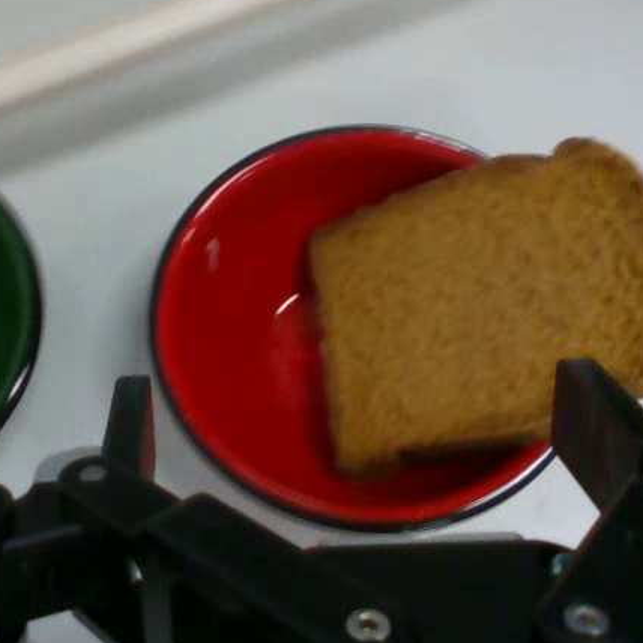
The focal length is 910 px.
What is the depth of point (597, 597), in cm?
9.4
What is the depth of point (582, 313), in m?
0.294
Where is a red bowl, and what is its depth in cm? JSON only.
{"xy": [241, 335], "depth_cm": 37.8}
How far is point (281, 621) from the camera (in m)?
0.094
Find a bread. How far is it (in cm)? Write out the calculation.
Pixel: (483, 307)
Endpoints: (473, 166), (521, 441)
Apparent span = sqrt((521 - 473)^2 + (441 - 166)^2) = 279 px
Actual span: about 9.9 cm
Distance = focal length * actual span / apparent span = 910 * 9.9 / 279 = 32.3 cm
